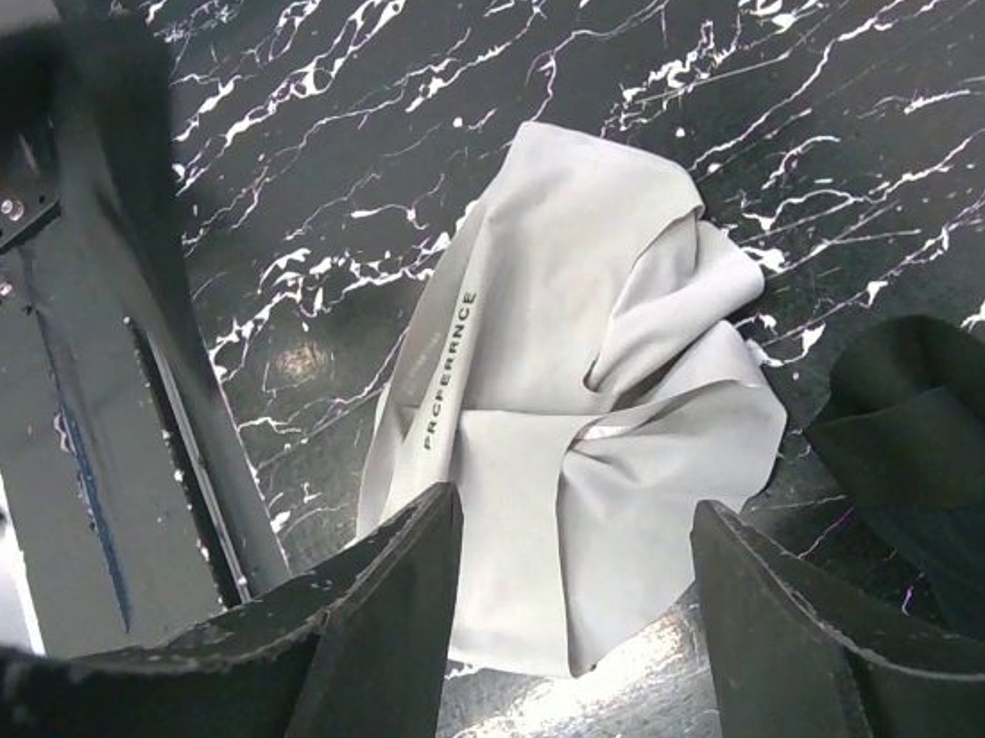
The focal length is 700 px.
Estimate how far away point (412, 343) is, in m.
0.363
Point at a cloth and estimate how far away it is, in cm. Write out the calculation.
Location: (575, 382)
Endpoints: (486, 665), (679, 169)
Size in the image = √((679 − 486)² + (665 − 169)²) = 532 px
True size ≈ 25.0 cm
Distance = focal length × true size ÷ size in the image = 700 × 25.0 ÷ 532 = 32.9 cm
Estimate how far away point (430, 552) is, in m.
0.125
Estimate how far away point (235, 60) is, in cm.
44.8
